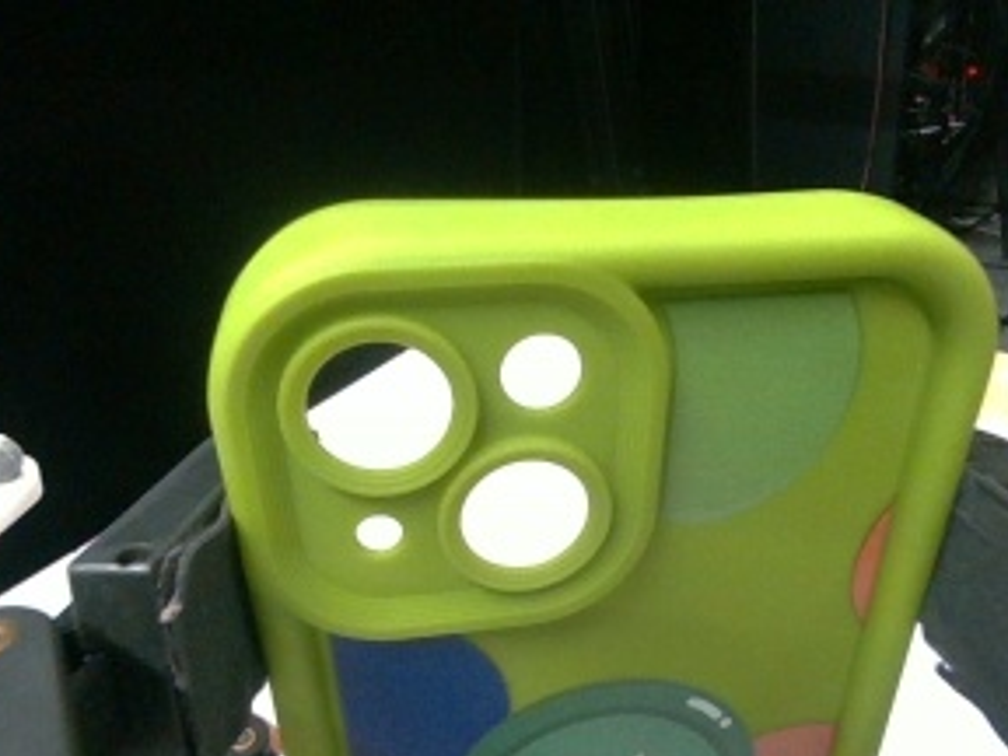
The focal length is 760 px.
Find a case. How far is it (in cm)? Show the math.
Position in the image: (757, 526)
Opposite edges: (232, 516), (946, 516)
Apparent span = 946 - 232 = 714 px
Physical span ≈ 7.3 cm
Distance = focal length × physical span / apparent span = 760 × 7.3 / 714 = 7.8 cm
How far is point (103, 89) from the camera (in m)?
0.881
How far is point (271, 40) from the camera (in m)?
1.017
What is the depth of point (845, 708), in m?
0.090
